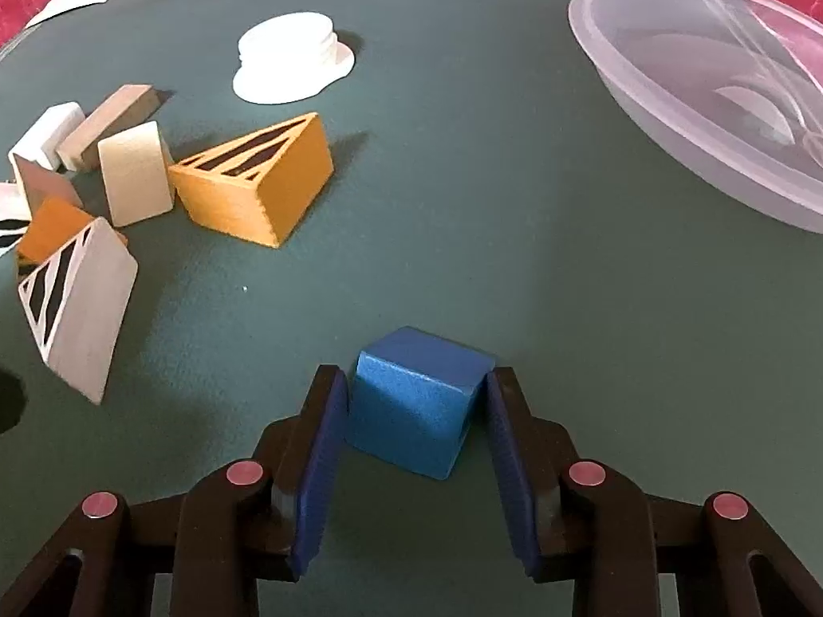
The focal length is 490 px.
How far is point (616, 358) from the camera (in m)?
0.135
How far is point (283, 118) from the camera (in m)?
0.221
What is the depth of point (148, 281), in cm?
16.3
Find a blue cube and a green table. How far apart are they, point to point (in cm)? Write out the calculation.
Blue cube: at (415, 401), depth ≈ 11.5 cm
Green table: at (490, 206), depth ≈ 17.6 cm
Offset in the image plane ≈ 6.0 cm
Depth offset = 17.6 - 11.5 = 6.1 cm
Straight-line distance = √(offset in the image plane² + depth offset²) = √(6.0² + 6.1²) = 8.6 cm
